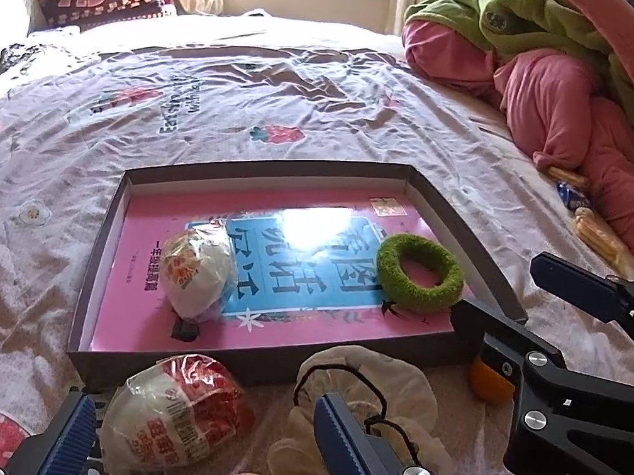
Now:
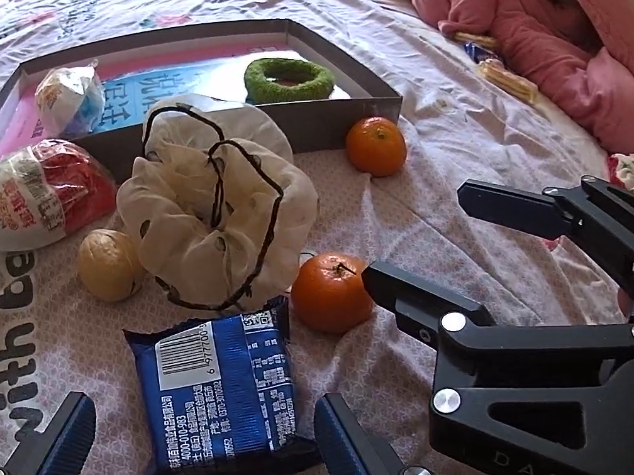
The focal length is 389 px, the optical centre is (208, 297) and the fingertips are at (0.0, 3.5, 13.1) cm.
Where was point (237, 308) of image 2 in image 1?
out of view
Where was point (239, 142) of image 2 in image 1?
[402, 426]
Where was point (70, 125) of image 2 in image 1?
[204, 313]
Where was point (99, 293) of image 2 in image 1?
out of view
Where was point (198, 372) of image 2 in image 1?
out of view
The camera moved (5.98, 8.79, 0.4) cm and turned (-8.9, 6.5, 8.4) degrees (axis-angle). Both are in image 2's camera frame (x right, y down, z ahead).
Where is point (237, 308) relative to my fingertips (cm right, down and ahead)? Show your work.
Match in image 1: out of view, so can't triangulate
Depth ≈ 14.9 cm
Right of the camera = (x − centre x) × depth / focal length = (237 − 208) × 14.9 / 389 = 1.1 cm
Down from the camera = (y − centre y) × depth / focal length = (308 − 297) × 14.9 / 389 = 0.4 cm
Offset = (right, down, depth) − fingertips = (1.1, 0.4, 14.9) − (0.0, 3.5, 13.1) = (1.1, -3.1, 1.8) cm
Would the fingertips close on that exact spot? no
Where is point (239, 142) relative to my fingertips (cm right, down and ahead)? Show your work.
Match in image 1: (402, 426)
Lens distortion: too large to triangulate
Depth ≈ 16.0 cm
Right of the camera ≈ 1.4 cm
Down from the camera ≈ -6.7 cm
Offset = (right, down, depth) − fingertips = (1.4, -6.7, 16.0) − (0.0, 3.5, 13.1) = (1.4, -10.2, 2.9) cm
Would the fingertips close on that exact spot? no
